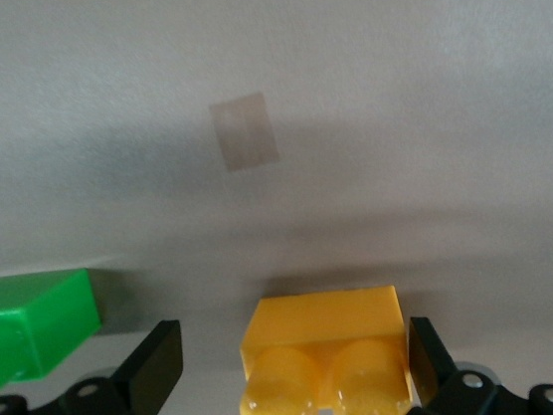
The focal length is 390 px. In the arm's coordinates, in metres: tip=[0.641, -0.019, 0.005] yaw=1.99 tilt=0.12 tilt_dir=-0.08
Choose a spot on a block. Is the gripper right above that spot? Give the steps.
Block: pixel (327, 334)
Where the gripper would land: (297, 326)
Gap right in the image ~ 0.014 m
Gap up in the image ~ 0.007 m (measured in the arm's xy plane; from this camera angle, the point appears below the landing spot)
Image right, in the arm's axes = (cos(yaw), sin(yaw)) = (cos(1.99), sin(1.99)) = (-0.407, 0.913)
Image up, in the arm's axes = (-sin(yaw), cos(yaw)) = (-0.913, -0.407)
Move = gap right * image right + gap up * image up = 0.014 * (-0.407, 0.913) + 0.007 * (-0.913, -0.407) = (-0.012, 0.010) m
Goal = tip + move = (0.641, -0.019) + (-0.012, 0.010) = (0.629, -0.009) m
Length of the move = sqrt((-0.012)**2 + 0.010**2) = 0.016 m
Lined up (within 0.02 m)? 0.016 < 0.02, so yes
